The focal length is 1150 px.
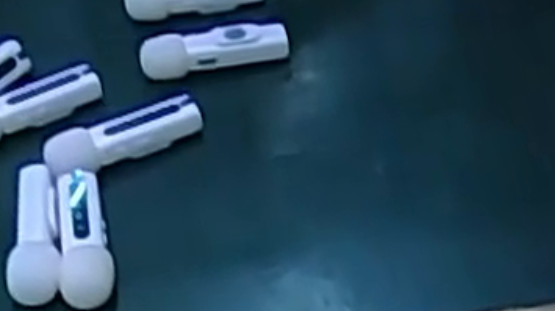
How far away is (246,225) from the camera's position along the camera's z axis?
0.45 meters

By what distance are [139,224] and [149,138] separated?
0.135 ft

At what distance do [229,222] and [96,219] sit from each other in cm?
5.1

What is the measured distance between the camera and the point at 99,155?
47.2 cm

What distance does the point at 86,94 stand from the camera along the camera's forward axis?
0.51 m

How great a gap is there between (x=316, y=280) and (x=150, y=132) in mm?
101

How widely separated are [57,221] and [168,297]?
54 millimetres

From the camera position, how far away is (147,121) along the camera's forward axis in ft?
1.57

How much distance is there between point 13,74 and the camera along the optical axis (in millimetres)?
524

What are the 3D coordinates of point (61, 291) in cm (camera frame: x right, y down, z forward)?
(-7.7, 4.9, 42.1)

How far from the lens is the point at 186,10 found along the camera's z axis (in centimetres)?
55.5

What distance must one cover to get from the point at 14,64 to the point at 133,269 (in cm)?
13.7

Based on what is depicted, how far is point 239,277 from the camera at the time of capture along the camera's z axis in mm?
433

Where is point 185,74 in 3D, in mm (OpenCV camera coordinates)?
(-41, -36, 514)

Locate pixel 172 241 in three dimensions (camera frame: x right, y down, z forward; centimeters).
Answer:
(-4.0, 3.3, 44.7)

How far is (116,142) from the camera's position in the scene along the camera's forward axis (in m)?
0.47

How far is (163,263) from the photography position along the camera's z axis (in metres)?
0.44
